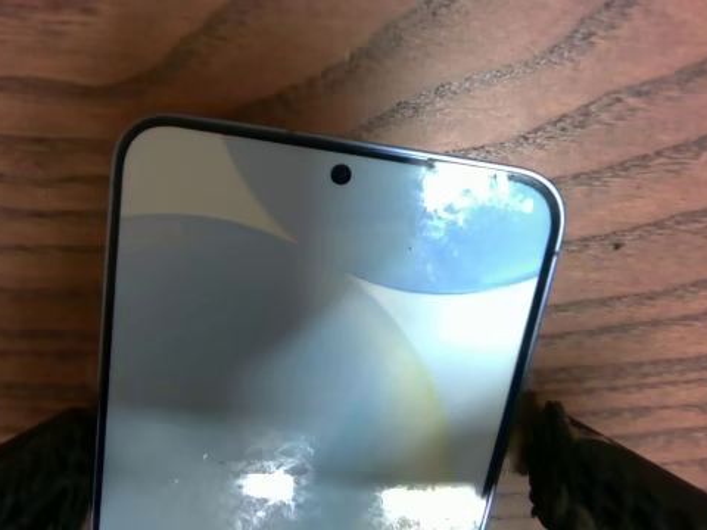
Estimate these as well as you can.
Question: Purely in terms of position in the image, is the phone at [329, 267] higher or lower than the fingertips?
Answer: higher

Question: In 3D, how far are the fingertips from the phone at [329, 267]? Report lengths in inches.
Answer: 1.5

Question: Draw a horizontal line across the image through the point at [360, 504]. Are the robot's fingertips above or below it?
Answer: above

